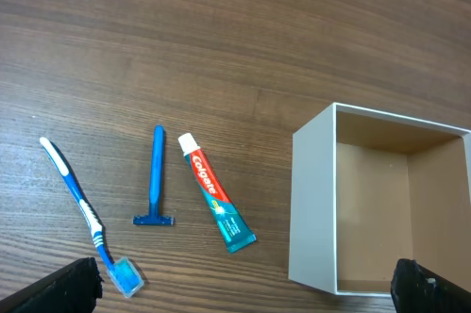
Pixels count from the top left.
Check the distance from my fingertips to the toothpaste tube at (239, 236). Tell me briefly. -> 10.1 in, roughly.
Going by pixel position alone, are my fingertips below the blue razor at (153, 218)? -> Yes.
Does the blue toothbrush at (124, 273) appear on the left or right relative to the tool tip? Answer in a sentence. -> I'd say left.
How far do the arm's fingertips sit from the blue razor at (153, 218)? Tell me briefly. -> Around 10.1 in, I'd say.
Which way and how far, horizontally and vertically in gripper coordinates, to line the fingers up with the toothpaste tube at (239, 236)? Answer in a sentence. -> The in-plane displacement from the gripper axis to the toothpaste tube at (239, 236) amounts to 0.3 in left and 6.0 in down.
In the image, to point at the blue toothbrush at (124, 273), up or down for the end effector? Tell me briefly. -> In the picture, down.
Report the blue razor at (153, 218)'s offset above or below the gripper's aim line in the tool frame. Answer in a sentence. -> For the arm to point straight at the blue razor at (153, 218), its up/down shift in the end effector's frame is 4.9 in down.
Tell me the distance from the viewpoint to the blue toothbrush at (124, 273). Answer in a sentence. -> The blue toothbrush at (124, 273) sits about 12.2 in away.
